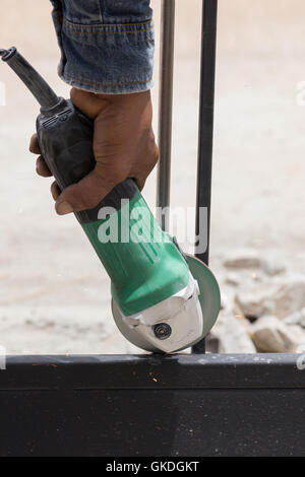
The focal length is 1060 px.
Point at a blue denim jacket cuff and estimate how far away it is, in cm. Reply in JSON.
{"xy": [106, 55], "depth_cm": 126.9}
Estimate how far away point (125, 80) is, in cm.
127.5
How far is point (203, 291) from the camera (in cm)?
148.9
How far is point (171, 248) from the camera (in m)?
1.412
